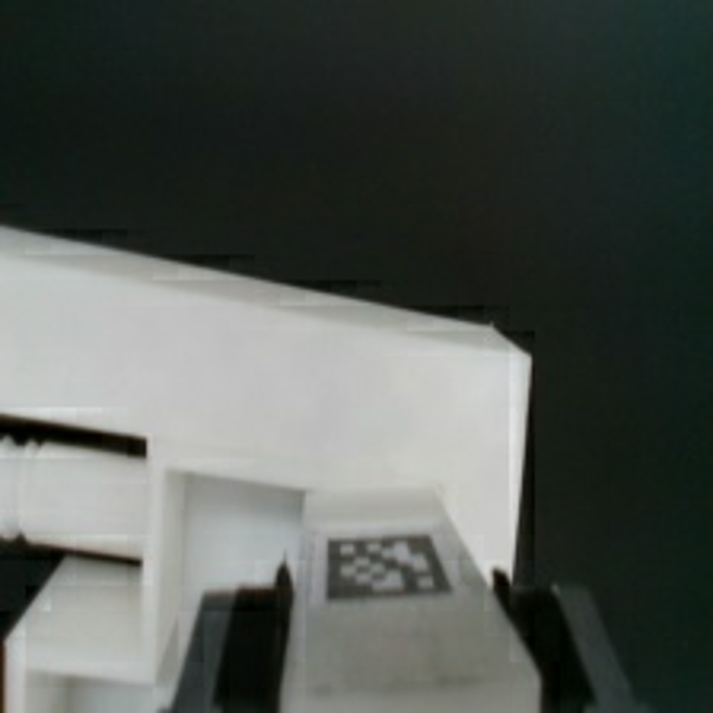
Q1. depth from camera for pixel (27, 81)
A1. ~5.3 inches

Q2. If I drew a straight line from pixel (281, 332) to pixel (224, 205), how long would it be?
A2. ~1.4 inches

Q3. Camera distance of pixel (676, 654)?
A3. ~6.8 inches

